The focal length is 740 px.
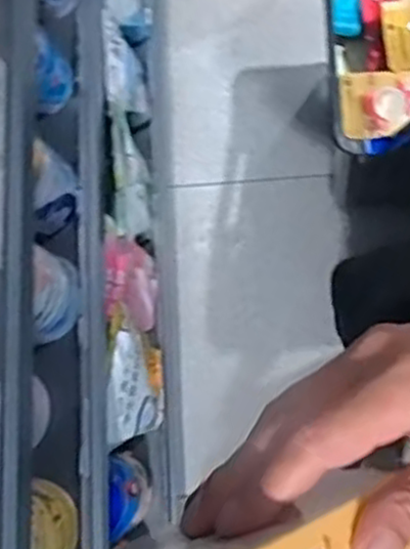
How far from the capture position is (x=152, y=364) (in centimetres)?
128.5

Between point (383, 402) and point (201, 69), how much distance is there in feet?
4.443

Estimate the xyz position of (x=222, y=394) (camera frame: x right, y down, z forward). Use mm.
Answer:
(37, 227, 1437)

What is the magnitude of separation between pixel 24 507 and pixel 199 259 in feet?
2.524

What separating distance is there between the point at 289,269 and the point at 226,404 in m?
0.288

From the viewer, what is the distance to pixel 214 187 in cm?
148.9

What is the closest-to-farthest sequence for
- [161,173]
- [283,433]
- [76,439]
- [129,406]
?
[283,433] < [76,439] < [129,406] < [161,173]

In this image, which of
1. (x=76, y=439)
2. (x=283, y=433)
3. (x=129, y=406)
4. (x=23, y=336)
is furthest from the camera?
(x=129, y=406)

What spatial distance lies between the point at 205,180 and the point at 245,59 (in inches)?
11.00

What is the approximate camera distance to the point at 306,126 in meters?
1.530

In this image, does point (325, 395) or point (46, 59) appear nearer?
point (325, 395)

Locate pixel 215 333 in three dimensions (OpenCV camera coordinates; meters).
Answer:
(0.023, 0.112, 1.458)

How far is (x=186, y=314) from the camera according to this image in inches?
57.23

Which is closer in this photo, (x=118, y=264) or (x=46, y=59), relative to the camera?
(x=46, y=59)

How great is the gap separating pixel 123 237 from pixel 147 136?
0.988 feet

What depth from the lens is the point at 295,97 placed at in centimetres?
154.0

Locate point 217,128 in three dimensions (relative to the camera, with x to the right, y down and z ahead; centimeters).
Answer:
(2.7, -30.0, 150.7)

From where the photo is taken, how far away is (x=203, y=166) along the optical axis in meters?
1.495

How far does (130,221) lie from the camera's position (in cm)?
122.0

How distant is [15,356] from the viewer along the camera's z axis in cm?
77.8

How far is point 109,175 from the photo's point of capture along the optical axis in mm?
1205

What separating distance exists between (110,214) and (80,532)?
47.2 centimetres

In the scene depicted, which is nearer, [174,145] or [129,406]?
[129,406]
